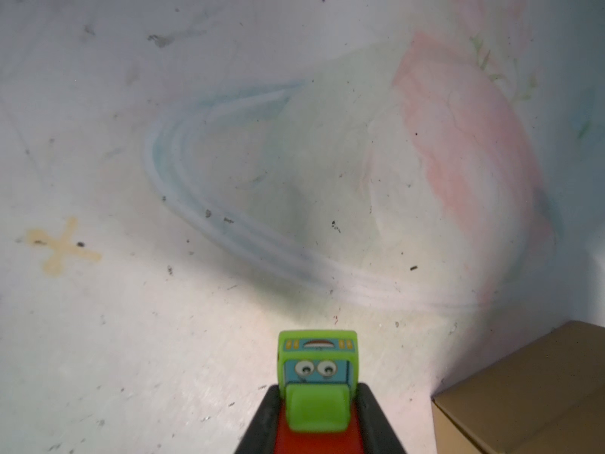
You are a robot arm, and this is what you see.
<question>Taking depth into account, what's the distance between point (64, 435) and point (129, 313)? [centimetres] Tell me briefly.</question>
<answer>About 6 cm, straight-line.</answer>
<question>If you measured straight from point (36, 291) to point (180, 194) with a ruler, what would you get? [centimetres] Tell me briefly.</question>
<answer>Somewhere around 7 cm.</answer>
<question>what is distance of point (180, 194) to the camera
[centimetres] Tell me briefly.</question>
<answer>Maybe 12 cm.</answer>
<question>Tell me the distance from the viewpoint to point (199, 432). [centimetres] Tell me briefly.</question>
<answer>Depth: 13 cm.</answer>
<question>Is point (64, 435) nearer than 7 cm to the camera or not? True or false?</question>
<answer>False.</answer>
